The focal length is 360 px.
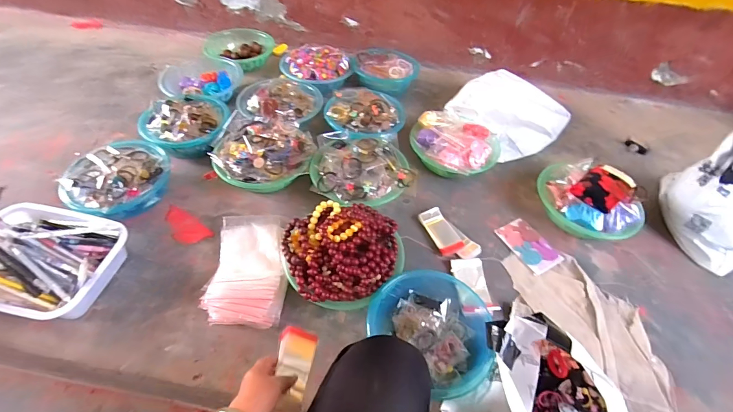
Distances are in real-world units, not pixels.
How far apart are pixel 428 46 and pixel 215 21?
819mm

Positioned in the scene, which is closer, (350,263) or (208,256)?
(350,263)

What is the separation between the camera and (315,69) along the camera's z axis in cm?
115.6

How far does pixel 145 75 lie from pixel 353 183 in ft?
3.024

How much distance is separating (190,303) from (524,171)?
925 millimetres

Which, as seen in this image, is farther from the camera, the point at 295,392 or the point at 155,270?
the point at 155,270

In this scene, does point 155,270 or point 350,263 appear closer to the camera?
point 350,263

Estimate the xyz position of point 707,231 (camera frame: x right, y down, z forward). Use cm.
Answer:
(81.0, 6.1, 86.5)

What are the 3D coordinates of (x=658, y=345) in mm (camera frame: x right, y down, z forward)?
(590, 281, 734)

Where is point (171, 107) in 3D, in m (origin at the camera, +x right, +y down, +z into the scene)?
(-0.516, -0.262, 0.966)

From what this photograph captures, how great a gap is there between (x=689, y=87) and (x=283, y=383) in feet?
5.693

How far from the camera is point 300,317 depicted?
0.714 metres

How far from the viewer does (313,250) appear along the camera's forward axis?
69.3 centimetres

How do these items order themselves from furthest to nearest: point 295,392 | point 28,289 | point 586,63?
point 586,63 > point 28,289 > point 295,392

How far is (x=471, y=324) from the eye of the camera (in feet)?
2.308

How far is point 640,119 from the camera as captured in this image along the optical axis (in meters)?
1.281

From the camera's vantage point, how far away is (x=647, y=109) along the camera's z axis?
1.328 m

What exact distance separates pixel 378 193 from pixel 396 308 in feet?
0.903

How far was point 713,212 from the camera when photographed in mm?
855

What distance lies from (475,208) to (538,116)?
17.50 inches

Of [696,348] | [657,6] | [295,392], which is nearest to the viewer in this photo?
[295,392]

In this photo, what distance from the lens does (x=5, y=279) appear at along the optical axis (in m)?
0.641

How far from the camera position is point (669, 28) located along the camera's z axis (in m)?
1.175
